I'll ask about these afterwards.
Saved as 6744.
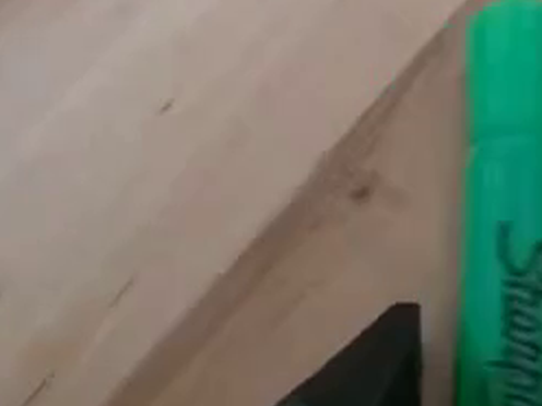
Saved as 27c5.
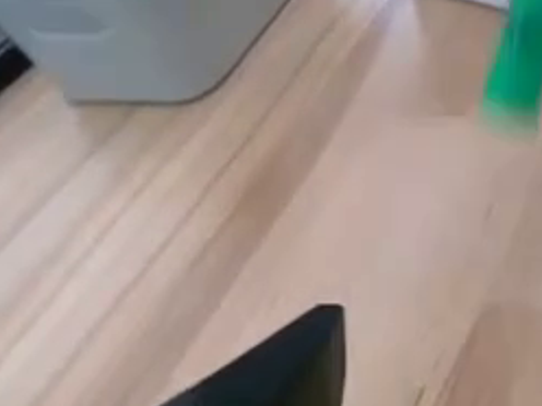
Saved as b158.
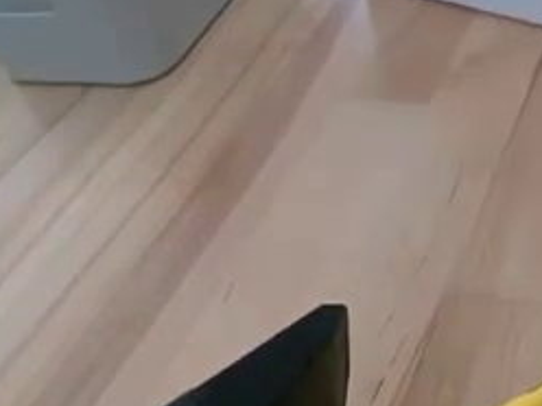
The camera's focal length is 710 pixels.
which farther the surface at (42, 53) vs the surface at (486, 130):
the surface at (42, 53)
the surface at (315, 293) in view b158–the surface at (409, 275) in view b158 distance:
38 mm
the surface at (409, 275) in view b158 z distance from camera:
269 mm
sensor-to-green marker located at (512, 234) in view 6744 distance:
90 mm
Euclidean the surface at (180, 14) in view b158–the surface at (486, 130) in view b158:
204 mm
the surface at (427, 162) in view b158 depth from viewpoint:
312 mm
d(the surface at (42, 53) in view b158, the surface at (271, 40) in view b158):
130 mm
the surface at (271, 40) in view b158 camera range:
429 mm
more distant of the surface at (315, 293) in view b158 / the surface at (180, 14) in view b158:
the surface at (180, 14) in view b158
